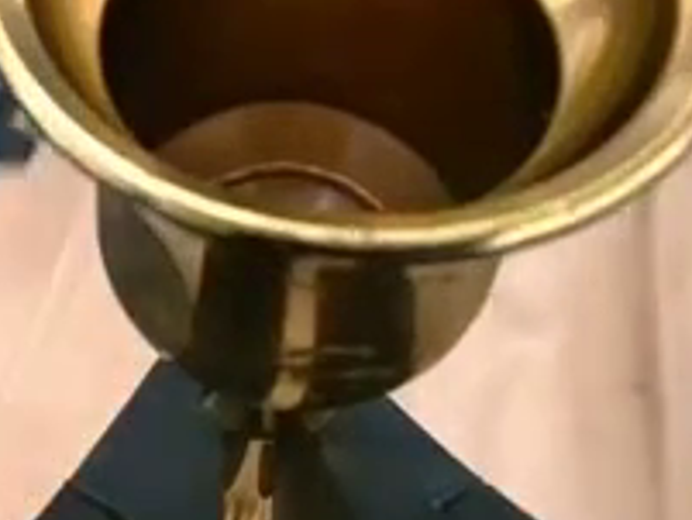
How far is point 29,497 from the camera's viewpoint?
45.8 centimetres

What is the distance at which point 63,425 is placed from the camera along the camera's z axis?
0.482 m

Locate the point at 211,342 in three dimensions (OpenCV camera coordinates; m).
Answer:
(-0.010, 0.006, 0.085)

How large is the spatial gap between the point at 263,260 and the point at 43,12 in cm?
2.5

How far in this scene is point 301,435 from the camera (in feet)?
0.285

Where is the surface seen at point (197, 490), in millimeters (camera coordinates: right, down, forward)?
(-10, 15, 74)

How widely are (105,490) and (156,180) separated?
0.069ft

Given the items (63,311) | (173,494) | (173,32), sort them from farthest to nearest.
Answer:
(63,311)
(173,32)
(173,494)

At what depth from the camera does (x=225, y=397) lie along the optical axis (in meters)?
0.091

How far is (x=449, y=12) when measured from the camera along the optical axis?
0.098 m

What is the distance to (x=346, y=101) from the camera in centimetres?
10.5

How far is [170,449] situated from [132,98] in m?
0.031

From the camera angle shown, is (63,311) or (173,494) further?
(63,311)

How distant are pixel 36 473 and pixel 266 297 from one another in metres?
0.418

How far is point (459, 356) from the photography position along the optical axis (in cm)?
52.0

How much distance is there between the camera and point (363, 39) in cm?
10.2

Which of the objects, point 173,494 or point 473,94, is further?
point 473,94

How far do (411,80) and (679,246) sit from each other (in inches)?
19.39

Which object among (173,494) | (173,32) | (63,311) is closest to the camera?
(173,494)

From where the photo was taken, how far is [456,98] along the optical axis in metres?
0.100

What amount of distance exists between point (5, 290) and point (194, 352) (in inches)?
18.44

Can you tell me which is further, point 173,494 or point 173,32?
point 173,32

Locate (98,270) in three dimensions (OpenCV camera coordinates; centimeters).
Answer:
(-12.3, 0.5, 54.0)
